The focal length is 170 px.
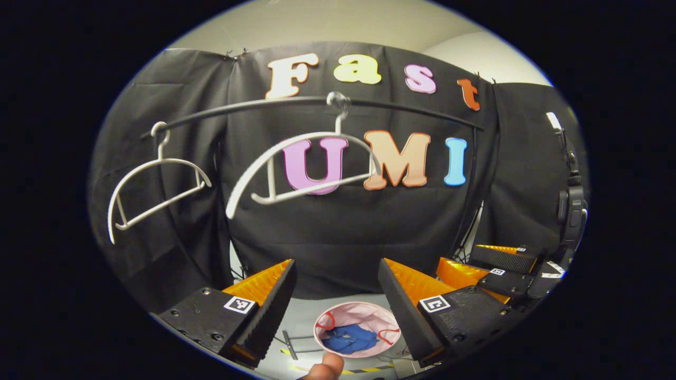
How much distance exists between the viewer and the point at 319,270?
2.693 ft

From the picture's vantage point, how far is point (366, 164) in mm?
723

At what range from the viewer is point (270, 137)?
2.171 feet

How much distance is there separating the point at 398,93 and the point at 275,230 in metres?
0.950

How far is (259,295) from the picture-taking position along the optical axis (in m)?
0.077

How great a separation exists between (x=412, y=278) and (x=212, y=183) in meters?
0.799

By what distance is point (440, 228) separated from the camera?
760 millimetres

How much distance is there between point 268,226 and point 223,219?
24.8 centimetres

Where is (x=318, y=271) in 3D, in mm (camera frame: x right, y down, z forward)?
(-101, 485, 822)

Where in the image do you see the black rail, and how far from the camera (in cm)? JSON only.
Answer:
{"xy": [317, 101], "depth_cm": 23.4}

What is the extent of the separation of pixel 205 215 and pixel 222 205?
13.4 cm

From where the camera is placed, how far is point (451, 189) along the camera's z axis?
72.5 cm

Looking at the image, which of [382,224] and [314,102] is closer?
[314,102]

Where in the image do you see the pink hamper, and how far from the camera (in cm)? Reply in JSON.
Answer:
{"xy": [364, 314], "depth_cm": 49.6}

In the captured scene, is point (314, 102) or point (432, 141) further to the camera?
point (432, 141)

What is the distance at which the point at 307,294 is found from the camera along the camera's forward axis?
3.081 feet

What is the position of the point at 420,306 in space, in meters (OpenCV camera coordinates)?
(0.043, 0.068, 0.060)

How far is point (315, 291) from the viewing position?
0.925 meters

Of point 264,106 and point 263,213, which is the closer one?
point 264,106

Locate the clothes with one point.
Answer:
(350, 339)
